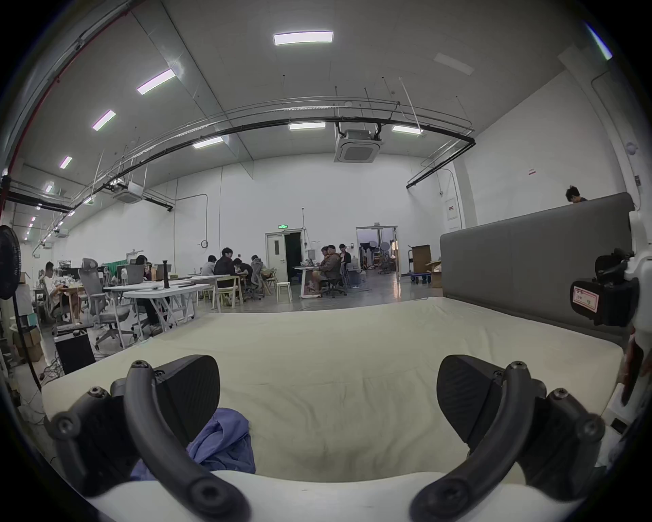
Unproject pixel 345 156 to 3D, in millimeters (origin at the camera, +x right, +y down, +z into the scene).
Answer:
(451, -2495, 4168)

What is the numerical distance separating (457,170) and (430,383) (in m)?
8.865

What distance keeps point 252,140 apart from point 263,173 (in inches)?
61.68

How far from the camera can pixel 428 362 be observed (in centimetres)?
52.8

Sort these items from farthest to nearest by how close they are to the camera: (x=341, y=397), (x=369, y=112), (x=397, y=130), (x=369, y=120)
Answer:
(x=397, y=130), (x=369, y=112), (x=369, y=120), (x=341, y=397)

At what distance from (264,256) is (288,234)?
4.116ft

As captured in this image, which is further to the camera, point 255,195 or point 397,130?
point 255,195

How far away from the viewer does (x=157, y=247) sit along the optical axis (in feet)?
22.059

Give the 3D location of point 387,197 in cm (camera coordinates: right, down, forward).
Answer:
(252.3, -263.1, 743.1)

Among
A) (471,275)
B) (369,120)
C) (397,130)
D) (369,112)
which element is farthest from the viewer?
(397,130)

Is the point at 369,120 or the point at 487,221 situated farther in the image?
the point at 487,221

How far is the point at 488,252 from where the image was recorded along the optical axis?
0.878 meters

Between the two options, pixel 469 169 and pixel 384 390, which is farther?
pixel 469 169

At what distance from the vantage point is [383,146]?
679.3 cm

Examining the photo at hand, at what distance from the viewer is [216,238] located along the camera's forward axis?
22.904 feet

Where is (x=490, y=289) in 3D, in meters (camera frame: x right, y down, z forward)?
(0.971, 0.164, 0.867)

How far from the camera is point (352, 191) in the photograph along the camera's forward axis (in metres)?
7.360

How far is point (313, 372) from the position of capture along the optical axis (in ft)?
1.842

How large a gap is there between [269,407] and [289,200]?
748.0cm

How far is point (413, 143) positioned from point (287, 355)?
8.492 m

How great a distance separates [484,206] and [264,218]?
8766mm

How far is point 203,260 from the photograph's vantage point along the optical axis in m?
6.910

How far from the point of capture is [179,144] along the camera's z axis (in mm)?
3036
